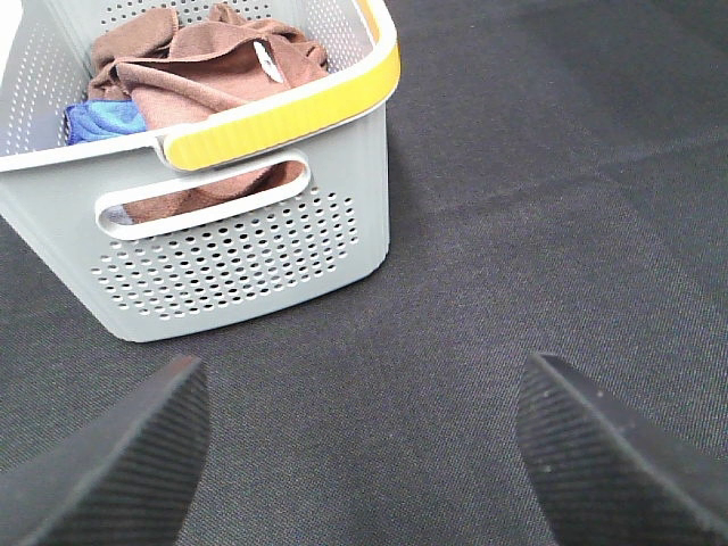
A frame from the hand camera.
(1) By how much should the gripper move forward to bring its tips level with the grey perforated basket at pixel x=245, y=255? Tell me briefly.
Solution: The grey perforated basket at pixel x=245, y=255 is 246 millimeters ahead.
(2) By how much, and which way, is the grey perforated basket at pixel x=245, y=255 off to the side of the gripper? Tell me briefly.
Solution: 74 millimeters left, approximately.
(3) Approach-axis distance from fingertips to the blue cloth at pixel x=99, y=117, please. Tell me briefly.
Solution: Close to 392 millimeters.
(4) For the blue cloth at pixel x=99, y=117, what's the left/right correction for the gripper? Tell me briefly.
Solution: My estimate is 218 millimeters left.
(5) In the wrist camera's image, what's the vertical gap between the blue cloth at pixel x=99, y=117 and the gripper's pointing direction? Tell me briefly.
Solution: Jog 5 millimeters up.
